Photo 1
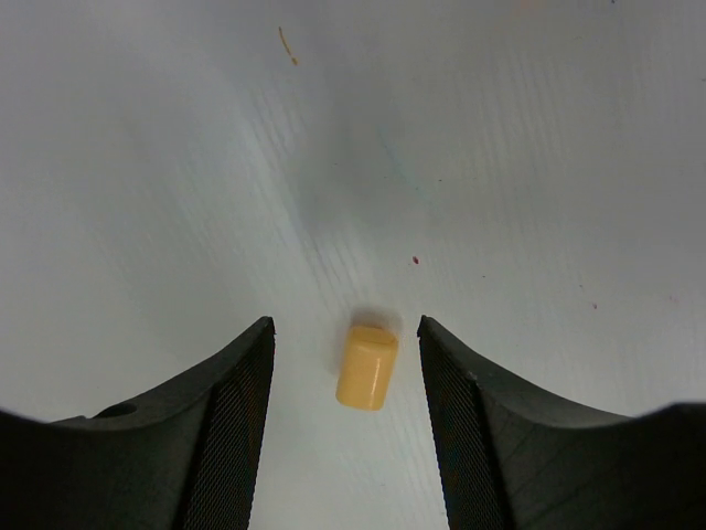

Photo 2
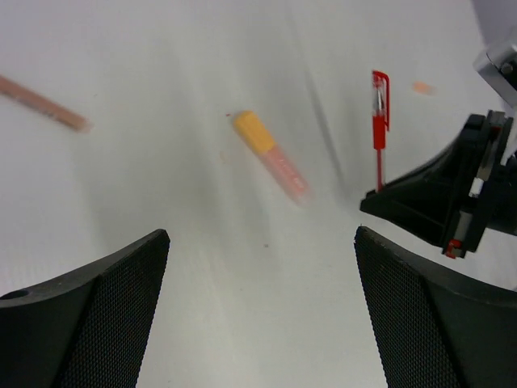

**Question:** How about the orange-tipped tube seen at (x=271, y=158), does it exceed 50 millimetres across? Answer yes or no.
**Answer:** No

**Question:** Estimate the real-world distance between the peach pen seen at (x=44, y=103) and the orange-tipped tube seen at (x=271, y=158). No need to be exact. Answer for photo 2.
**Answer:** Roughly 199 millimetres

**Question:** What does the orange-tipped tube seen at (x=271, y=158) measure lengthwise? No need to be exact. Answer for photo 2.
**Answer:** Roughly 113 millimetres

